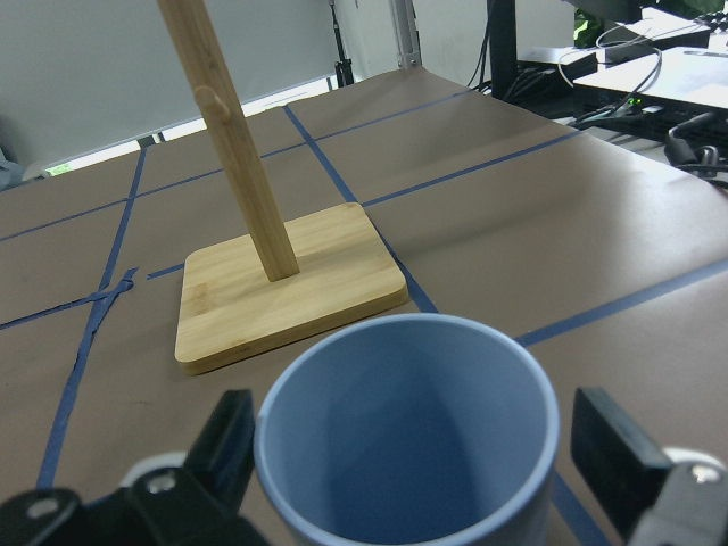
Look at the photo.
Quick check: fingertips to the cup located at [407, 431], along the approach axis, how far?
1.9 cm.
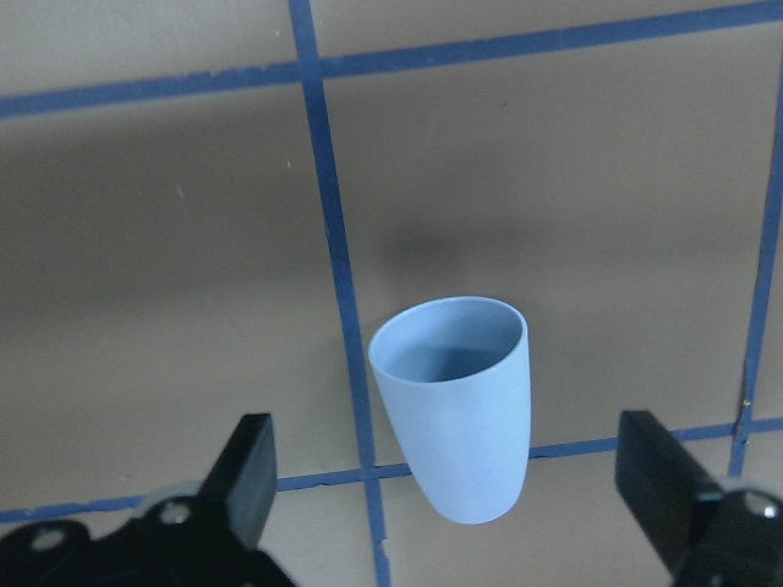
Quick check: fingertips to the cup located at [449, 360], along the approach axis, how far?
16.1 cm.
